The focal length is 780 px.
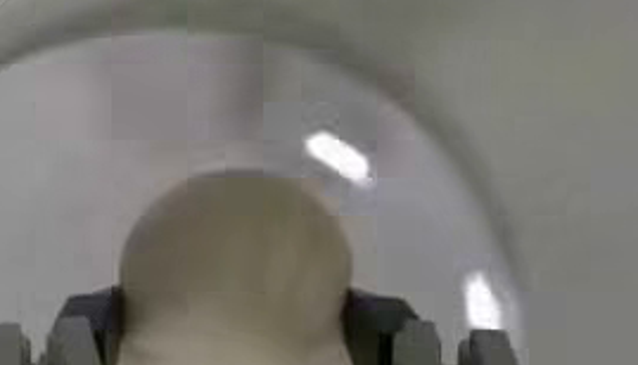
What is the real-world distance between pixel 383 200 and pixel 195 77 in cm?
10.2

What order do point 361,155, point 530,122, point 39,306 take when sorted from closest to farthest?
point 39,306 < point 361,155 < point 530,122

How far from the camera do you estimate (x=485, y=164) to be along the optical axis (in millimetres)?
384

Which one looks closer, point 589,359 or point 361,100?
point 361,100

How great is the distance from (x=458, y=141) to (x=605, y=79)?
8.4 centimetres

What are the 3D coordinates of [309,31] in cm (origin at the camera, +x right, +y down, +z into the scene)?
(-0.5, -6.8, 35.1)

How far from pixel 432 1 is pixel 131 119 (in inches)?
5.98

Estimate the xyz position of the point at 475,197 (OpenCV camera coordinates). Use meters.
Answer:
(0.072, 0.006, 0.384)

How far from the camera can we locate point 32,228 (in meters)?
0.31

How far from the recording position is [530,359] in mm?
401

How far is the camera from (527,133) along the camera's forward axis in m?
0.39

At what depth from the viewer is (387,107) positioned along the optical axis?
34.2cm

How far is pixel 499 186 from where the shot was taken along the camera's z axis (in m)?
0.39

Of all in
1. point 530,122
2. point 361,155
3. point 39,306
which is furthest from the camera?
point 530,122

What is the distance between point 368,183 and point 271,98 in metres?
0.06

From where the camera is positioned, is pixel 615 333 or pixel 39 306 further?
pixel 615 333

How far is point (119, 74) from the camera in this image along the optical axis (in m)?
0.31

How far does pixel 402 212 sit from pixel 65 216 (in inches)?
5.85

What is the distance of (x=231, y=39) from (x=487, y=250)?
0.15 meters

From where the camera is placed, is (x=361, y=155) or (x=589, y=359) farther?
(x=589, y=359)

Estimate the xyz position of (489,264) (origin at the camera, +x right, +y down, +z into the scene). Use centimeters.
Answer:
(7.6, 3.7, 37.5)

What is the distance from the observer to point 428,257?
36.8 centimetres

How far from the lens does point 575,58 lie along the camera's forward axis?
1.298 feet
